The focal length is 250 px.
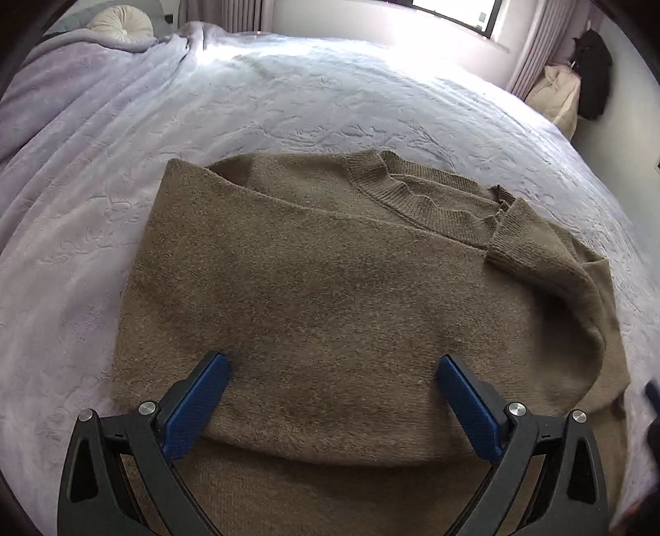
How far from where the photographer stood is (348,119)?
0.25 meters

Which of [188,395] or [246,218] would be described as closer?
[188,395]

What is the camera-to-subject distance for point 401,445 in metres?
0.09

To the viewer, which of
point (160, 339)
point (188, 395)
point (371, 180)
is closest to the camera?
point (188, 395)

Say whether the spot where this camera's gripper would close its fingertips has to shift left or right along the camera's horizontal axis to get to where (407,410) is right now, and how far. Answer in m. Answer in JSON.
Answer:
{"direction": "right", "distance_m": 0.033}

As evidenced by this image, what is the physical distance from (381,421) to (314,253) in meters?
0.09

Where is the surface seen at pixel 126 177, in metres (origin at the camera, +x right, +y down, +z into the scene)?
(-0.207, -0.105, 0.181)

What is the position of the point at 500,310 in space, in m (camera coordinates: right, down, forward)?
(0.095, 0.016, 0.119)

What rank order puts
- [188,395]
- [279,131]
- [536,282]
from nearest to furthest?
[188,395]
[536,282]
[279,131]

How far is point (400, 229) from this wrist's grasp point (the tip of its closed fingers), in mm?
77

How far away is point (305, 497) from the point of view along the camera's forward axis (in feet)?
0.27

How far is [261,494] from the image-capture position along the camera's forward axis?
80 mm

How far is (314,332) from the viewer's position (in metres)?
0.11

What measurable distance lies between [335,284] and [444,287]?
0.06m

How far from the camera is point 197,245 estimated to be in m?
0.12

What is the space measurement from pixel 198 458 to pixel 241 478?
0.84 inches

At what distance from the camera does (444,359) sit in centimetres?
10.1

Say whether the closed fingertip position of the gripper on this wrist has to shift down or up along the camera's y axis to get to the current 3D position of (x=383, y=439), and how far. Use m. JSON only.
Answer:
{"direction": "down", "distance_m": 0.030}

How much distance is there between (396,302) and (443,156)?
20.6 centimetres

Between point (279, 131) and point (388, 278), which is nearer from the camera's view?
point (388, 278)

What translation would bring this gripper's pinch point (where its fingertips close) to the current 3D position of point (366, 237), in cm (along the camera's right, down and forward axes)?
(1.9, -5.9, 0.4)

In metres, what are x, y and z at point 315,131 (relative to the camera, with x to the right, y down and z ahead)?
(-0.015, -0.155, 0.230)

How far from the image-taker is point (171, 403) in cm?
6.7

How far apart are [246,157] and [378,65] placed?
59.5 centimetres

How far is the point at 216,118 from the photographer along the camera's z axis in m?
0.25

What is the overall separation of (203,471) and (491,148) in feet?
1.46

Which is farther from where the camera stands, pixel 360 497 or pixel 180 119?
pixel 180 119
